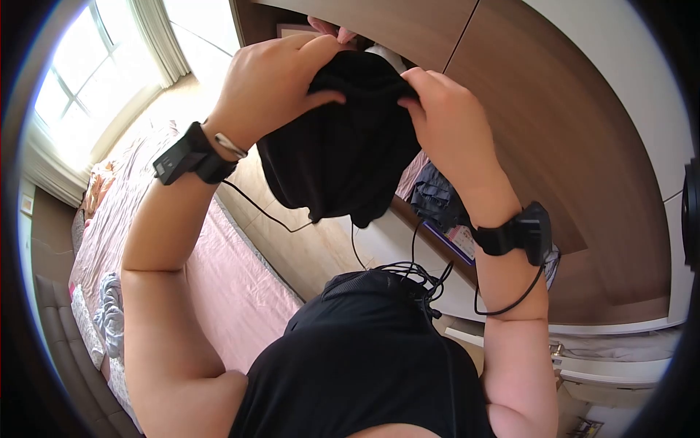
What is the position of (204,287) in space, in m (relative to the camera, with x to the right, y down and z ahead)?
(-0.777, 0.361, 0.877)

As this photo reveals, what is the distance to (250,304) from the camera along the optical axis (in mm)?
887

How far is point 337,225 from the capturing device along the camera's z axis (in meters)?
1.55

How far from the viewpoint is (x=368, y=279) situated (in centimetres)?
46.9

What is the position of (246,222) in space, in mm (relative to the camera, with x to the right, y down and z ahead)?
(-829, 54, 1488)

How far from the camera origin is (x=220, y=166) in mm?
196

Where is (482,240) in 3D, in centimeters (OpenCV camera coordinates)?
(14.4, 2.9, 23.3)

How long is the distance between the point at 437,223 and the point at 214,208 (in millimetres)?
1068

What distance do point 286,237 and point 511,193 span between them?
1.45m

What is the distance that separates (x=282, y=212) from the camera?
156.5 centimetres

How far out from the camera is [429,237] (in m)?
0.74

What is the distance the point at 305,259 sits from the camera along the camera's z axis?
4.874 feet

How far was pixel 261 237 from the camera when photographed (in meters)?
1.45

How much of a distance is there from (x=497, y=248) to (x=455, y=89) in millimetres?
177

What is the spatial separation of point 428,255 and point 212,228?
5.169 feet

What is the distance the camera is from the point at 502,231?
0.21 m
